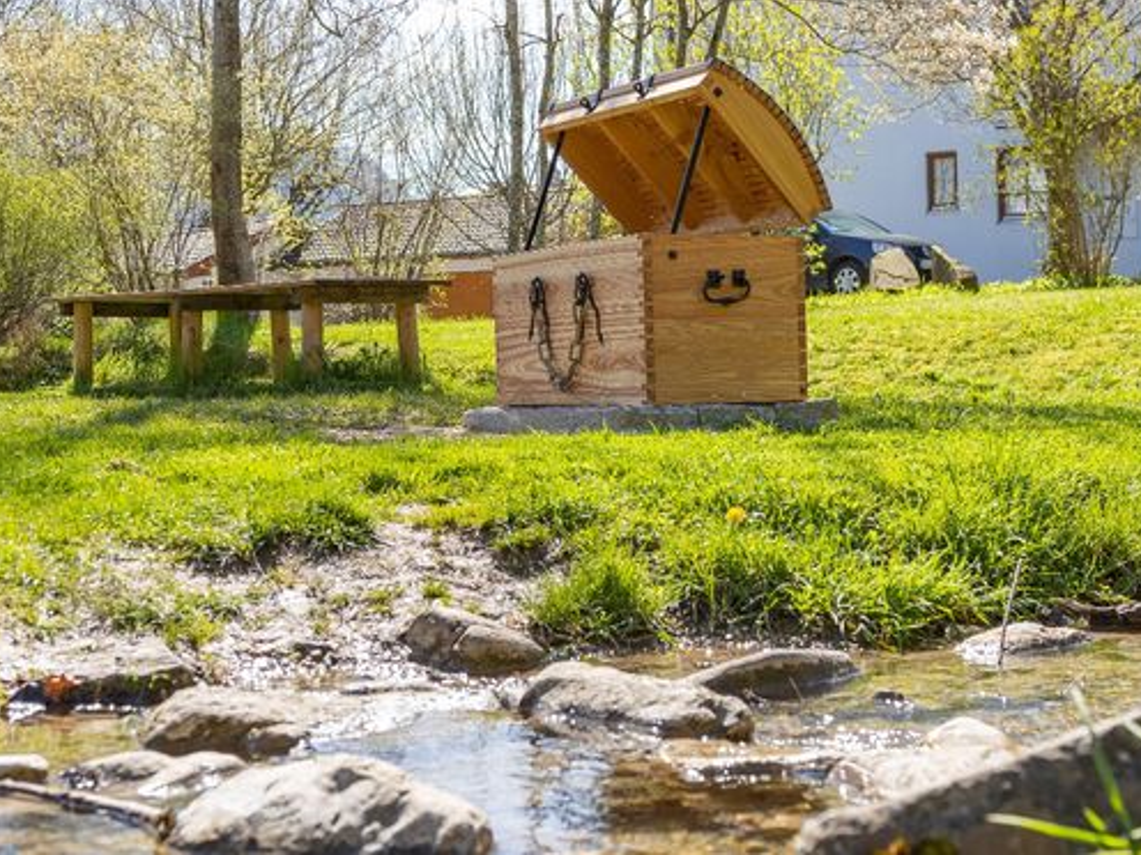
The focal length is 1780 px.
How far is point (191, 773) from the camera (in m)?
4.230
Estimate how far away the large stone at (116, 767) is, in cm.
427.7
